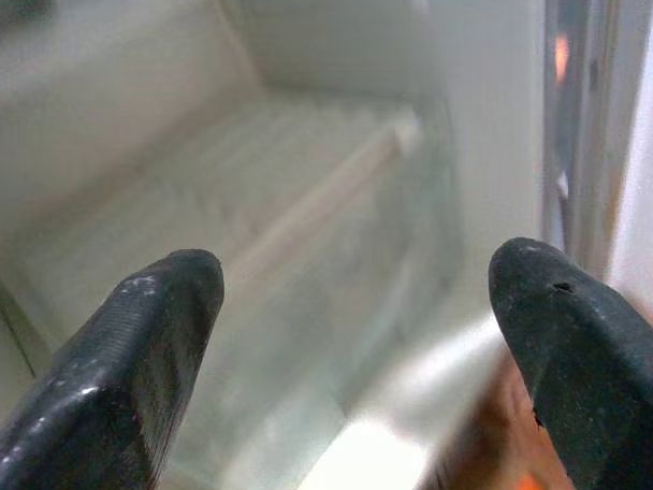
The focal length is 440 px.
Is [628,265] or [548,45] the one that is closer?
[548,45]

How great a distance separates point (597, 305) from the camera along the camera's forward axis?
0.222ft

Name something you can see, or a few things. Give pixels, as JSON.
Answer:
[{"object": "white drawer", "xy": [262, 204]}]

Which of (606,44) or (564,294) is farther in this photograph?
(606,44)

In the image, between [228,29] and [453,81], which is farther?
[228,29]

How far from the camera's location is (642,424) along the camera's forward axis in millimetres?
58

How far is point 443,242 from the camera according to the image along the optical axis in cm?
42.7

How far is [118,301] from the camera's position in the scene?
7.1 centimetres

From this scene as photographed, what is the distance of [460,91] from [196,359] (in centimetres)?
32.4

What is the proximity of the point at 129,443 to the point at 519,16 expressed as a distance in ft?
1.059

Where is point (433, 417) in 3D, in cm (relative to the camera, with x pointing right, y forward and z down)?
(10.1, 40.9, 16.3)

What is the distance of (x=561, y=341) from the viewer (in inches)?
2.83

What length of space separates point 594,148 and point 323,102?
23.6 centimetres

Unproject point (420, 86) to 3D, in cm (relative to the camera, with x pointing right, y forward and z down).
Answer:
(7.8, 36.0, -13.1)

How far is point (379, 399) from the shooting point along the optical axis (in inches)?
16.59

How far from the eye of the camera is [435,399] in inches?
16.56

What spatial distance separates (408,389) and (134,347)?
0.406 meters

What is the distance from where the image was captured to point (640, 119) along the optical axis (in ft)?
0.944
